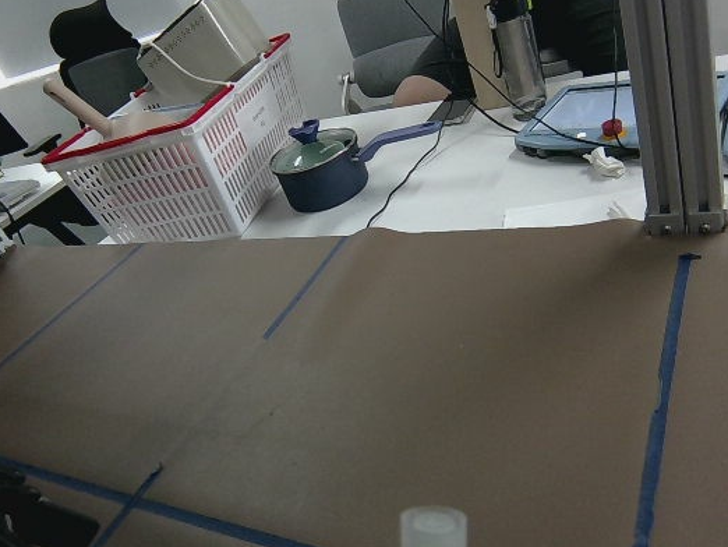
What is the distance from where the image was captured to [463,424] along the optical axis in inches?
19.83

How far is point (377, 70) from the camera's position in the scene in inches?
95.41

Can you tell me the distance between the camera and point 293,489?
51.1 centimetres

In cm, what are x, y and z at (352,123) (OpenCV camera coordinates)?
(-2.7, -34.6, 147.7)

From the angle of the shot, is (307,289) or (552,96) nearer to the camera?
(307,289)

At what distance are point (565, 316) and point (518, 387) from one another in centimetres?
9.1

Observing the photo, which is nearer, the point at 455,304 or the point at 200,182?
the point at 455,304

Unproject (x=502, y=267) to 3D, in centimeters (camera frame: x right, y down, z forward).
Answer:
(14.2, -0.7, 65.5)

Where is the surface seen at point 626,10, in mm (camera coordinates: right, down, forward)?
(205, -205, 494)

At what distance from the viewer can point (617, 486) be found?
417mm

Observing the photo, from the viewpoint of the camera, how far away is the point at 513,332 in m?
0.569

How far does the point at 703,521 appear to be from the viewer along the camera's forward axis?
378 millimetres

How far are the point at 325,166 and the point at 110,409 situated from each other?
570 millimetres

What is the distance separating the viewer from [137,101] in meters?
1.360

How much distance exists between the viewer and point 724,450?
0.410 m

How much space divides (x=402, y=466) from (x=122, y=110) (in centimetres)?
108.5

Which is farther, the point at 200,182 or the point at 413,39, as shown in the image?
the point at 413,39

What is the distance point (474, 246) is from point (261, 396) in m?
0.277

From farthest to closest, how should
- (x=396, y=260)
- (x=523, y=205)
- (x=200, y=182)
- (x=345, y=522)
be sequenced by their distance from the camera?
(x=200, y=182) → (x=523, y=205) → (x=396, y=260) → (x=345, y=522)

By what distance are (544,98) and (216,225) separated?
0.639 m

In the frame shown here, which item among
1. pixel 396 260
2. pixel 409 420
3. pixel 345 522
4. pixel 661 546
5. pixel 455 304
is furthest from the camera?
pixel 396 260

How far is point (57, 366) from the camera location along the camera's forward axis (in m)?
0.810

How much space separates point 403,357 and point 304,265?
0.252 metres
